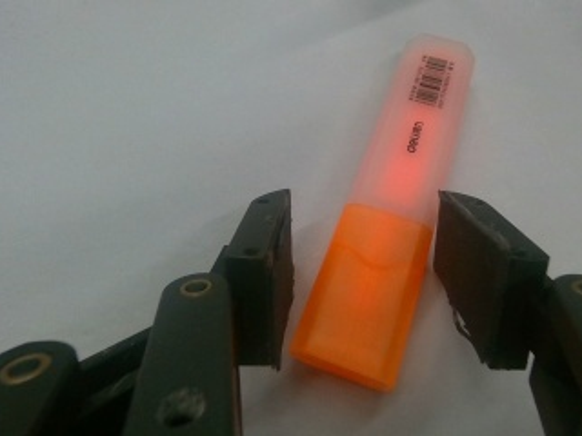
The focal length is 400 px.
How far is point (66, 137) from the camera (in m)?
0.128
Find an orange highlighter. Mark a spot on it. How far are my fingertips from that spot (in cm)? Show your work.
Where the fingertips would meet: at (359, 244), depth ≈ 11.4 cm
Orange highlighter: at (350, 335), depth ≈ 8.4 cm
Forward = object depth - fingertip depth = 8.4 - 11.4 = -3.0 cm
Right of the fingertips ≈ -0.4 cm
Down from the fingertips ≈ 1.8 cm
Distance = sqrt(forward^2 + right^2 + down^2) = sqrt((-3.0)^2 + (-0.4)^2 + 1.8^2) = 3.5 cm
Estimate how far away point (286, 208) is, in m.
0.089
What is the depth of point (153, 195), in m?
0.118
